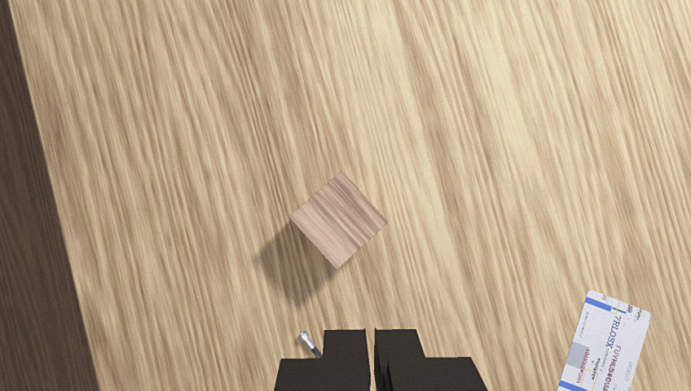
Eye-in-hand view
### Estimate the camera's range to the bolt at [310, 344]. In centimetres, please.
32cm

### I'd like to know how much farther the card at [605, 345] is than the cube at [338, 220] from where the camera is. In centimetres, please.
5cm

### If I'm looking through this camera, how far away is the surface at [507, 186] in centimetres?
35cm

